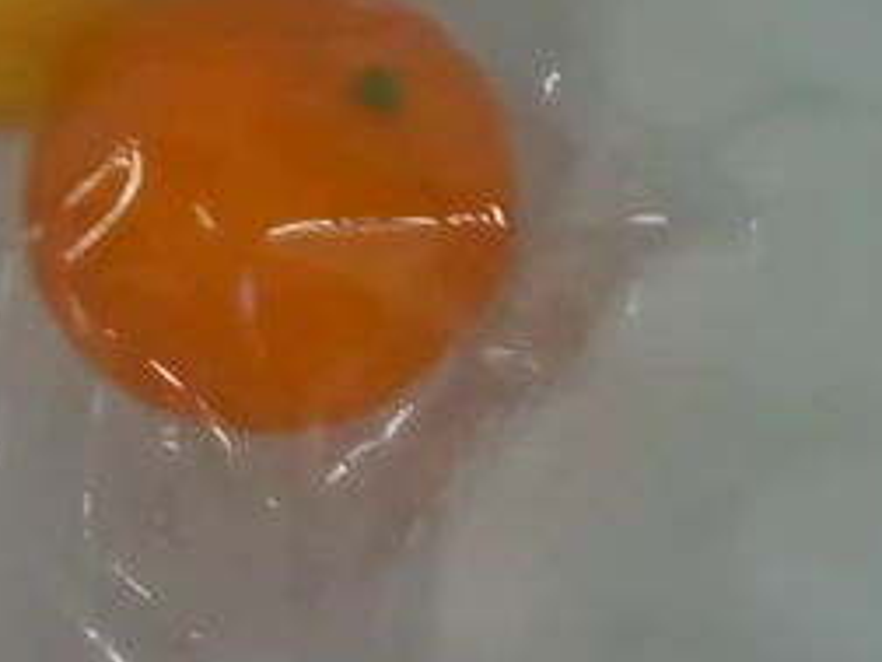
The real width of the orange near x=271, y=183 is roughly 0.075 m.
